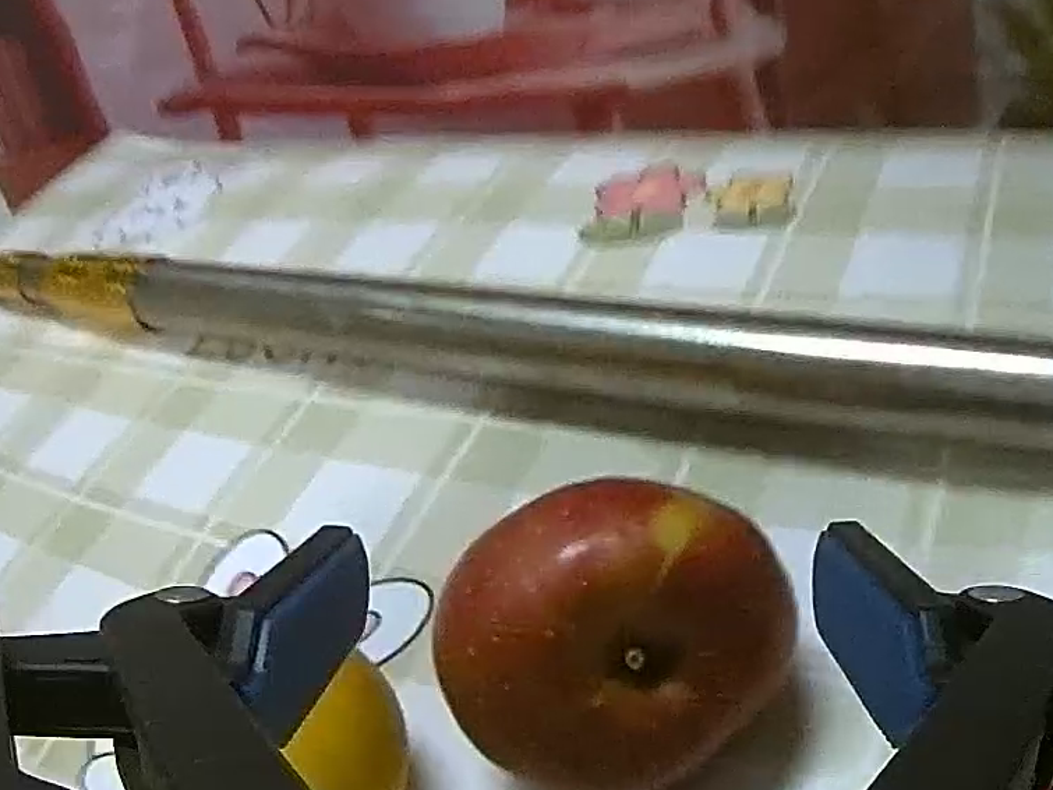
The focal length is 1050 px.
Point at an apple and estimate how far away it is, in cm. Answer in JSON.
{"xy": [611, 630], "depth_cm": 17.3}
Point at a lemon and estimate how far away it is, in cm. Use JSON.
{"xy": [347, 750], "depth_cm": 17.5}
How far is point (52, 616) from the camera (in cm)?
26.9
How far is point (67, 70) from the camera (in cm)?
74.9
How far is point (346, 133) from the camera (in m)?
0.711
